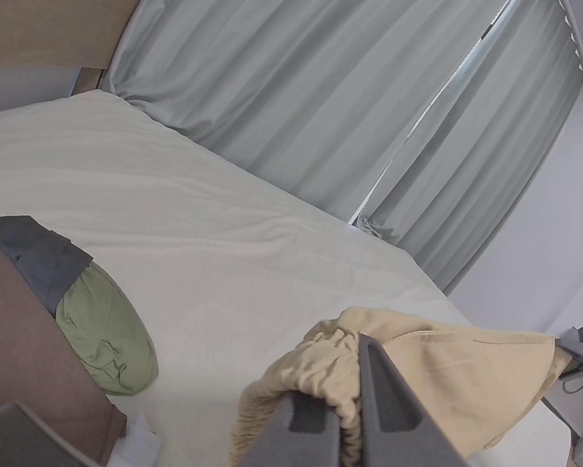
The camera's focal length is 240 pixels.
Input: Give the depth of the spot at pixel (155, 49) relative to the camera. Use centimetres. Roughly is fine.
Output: Maybe 79 centimetres.
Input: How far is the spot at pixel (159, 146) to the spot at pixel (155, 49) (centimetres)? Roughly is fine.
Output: approx 46 centimetres
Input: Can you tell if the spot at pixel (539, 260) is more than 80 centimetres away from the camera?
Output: yes
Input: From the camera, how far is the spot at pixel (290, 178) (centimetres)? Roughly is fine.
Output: Looks like 122 centimetres.
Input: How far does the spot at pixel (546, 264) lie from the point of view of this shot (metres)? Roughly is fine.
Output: It's roughly 1.26 metres from the lens.
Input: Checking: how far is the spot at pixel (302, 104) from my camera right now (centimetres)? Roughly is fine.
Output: It's 102 centimetres away.
